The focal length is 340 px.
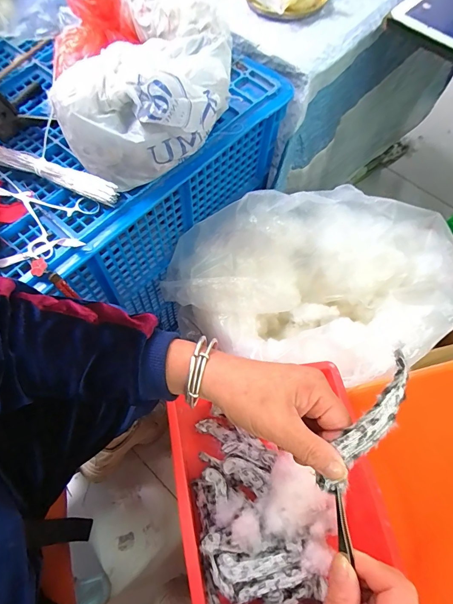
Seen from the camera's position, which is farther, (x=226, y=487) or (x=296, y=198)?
(x=296, y=198)

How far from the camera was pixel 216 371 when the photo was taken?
27.1cm

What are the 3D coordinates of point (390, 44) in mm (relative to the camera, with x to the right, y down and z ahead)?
(298, -471, 723)

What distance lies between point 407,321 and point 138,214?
1.408 ft

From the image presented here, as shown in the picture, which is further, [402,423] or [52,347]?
[402,423]

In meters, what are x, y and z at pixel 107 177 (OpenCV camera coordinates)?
(-0.159, -0.159, 0.447)

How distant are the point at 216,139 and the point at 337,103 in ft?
0.994

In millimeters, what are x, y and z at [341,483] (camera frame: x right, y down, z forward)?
(85, 137, 248)

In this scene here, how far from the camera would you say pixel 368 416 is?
0.259 meters

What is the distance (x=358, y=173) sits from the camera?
1142mm

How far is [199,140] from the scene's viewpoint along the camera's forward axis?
456mm

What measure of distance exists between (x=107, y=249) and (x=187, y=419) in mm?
277

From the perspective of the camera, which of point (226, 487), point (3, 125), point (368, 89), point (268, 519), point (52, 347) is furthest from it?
point (368, 89)

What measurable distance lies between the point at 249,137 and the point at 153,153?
0.685 ft

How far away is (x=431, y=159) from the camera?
1.263 meters

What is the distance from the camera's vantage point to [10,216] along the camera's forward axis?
444mm

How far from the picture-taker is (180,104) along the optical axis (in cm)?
41.0

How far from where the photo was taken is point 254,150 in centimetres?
62.1

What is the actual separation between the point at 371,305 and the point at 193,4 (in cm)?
55.3

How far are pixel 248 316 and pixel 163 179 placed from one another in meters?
0.260

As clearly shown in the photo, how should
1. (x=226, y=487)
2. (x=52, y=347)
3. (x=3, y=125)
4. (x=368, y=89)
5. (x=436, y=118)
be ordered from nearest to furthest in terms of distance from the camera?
(x=52, y=347) < (x=226, y=487) < (x=3, y=125) < (x=368, y=89) < (x=436, y=118)

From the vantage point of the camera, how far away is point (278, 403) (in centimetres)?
25.2

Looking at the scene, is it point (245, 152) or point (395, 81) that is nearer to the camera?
point (245, 152)
